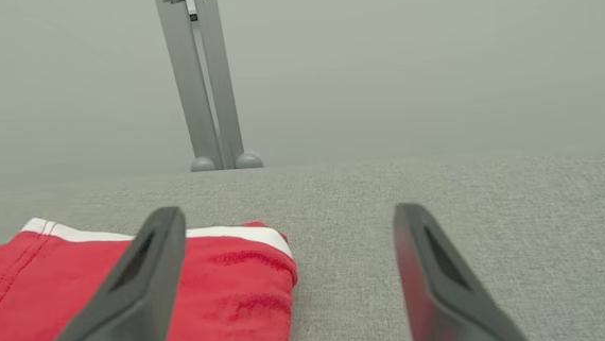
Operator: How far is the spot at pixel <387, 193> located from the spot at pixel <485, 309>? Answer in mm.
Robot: Estimated: 309 millimetres.
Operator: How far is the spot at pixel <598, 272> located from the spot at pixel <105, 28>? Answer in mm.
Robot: Estimated: 643 millimetres.
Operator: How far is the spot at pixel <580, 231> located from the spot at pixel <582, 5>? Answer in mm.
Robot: Estimated: 434 millimetres.
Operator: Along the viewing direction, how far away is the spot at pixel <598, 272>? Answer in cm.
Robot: Maybe 29.4 centimetres.
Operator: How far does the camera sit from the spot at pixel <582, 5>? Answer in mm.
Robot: Roughly 651 millimetres.
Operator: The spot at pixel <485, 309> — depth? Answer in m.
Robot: The camera is 0.082 metres from the spot at pixel <485, 309>.
